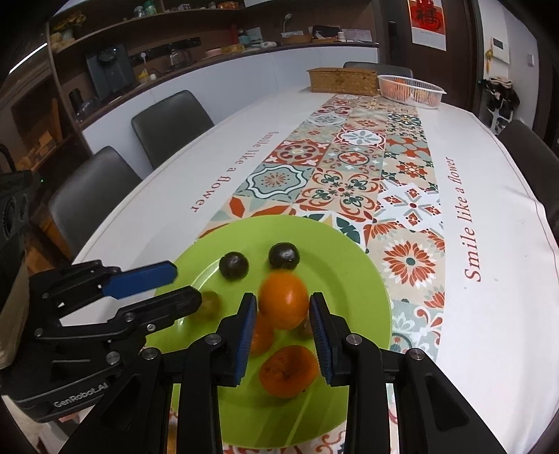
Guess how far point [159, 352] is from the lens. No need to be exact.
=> Around 7 cm
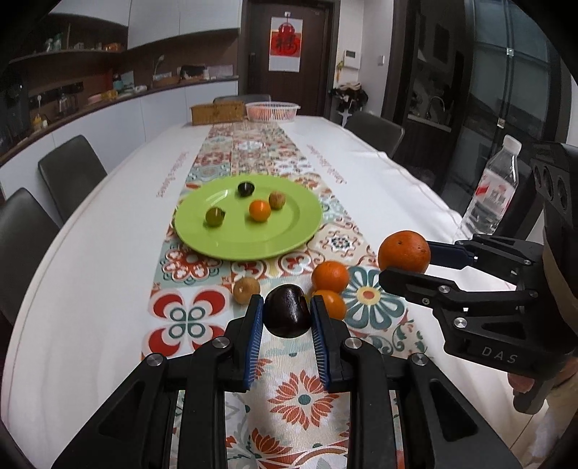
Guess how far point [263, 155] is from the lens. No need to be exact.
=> Around 55 cm
